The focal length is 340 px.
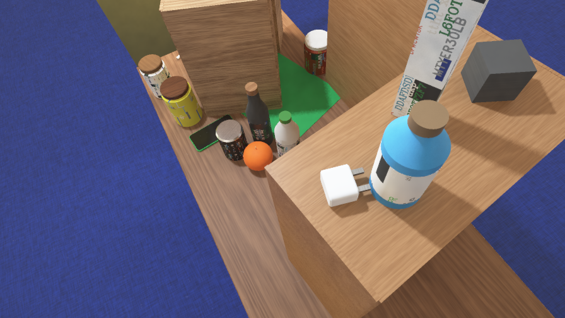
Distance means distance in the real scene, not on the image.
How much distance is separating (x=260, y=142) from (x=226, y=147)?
93 mm

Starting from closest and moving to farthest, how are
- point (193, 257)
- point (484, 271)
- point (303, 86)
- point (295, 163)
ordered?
point (295, 163) < point (484, 271) < point (303, 86) < point (193, 257)

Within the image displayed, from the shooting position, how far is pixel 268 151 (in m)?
0.924

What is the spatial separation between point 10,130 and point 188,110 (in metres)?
1.763

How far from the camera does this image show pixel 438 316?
0.753 m

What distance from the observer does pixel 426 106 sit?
28.4cm

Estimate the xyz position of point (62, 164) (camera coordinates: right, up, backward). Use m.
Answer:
(-1.250, -0.034, -1.930)

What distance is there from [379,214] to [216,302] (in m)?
1.319

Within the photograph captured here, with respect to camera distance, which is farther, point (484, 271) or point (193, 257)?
point (193, 257)

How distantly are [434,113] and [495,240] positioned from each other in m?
1.565

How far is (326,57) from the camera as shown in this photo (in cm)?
102.3

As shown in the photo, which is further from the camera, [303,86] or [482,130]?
[303,86]

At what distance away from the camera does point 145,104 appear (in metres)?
2.104

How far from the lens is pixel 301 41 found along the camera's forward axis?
3.984 ft

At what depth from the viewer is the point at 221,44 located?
32.88 inches

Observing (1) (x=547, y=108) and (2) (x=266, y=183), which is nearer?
(1) (x=547, y=108)

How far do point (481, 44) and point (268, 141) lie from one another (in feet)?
2.097

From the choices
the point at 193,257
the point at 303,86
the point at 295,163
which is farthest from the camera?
the point at 193,257

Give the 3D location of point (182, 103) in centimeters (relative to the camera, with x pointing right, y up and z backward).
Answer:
(-28.4, 15.9, -96.7)

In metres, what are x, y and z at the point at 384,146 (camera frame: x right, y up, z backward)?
(0.095, 0.011, -0.316)

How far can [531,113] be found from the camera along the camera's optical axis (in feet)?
1.414

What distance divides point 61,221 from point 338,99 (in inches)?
61.84

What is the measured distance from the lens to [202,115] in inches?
42.33
